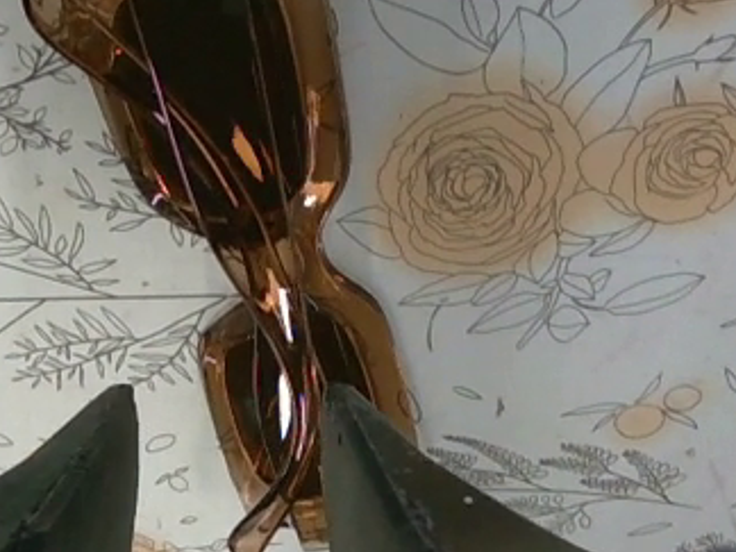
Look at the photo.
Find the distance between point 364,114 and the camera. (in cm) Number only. 17.4
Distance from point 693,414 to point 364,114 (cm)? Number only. 11.2
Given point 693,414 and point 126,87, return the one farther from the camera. point 693,414
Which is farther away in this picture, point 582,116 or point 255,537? point 255,537
